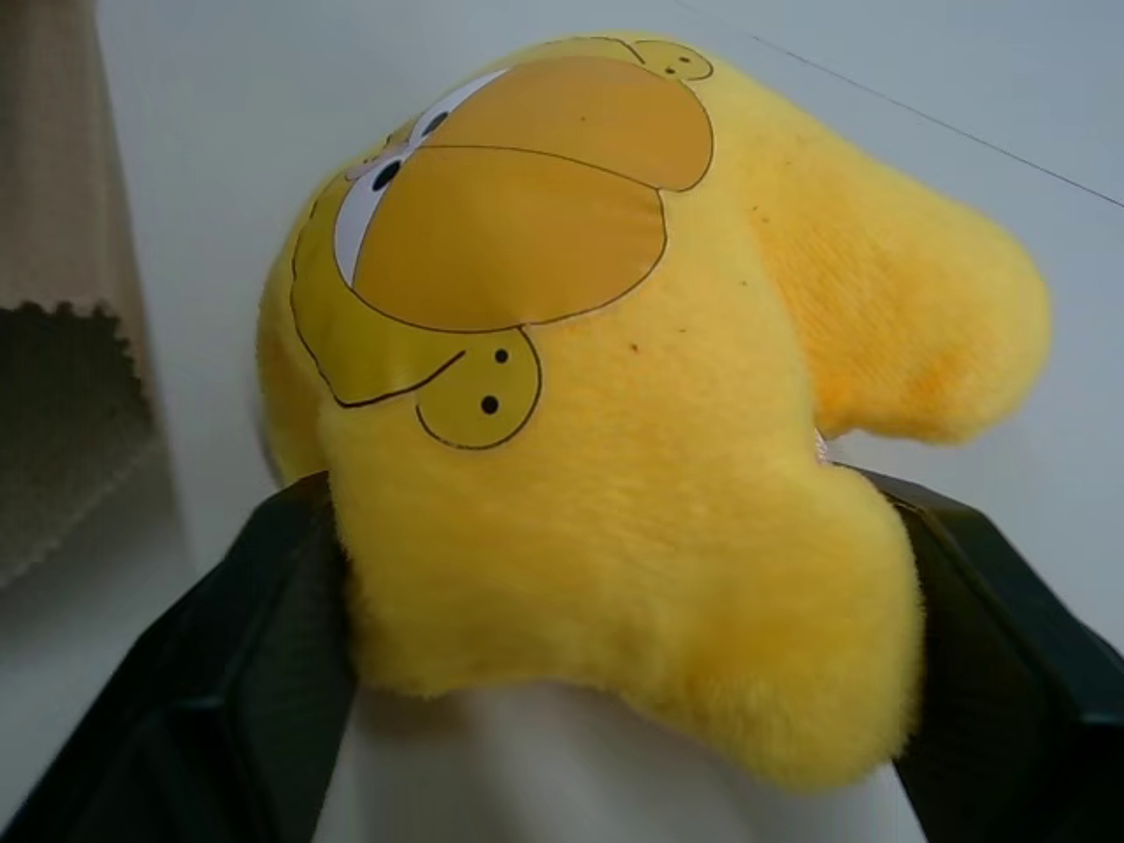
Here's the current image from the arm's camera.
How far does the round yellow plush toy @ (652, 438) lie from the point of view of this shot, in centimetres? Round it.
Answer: ~7 cm.
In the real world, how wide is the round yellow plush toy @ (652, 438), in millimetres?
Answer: ~80 mm.
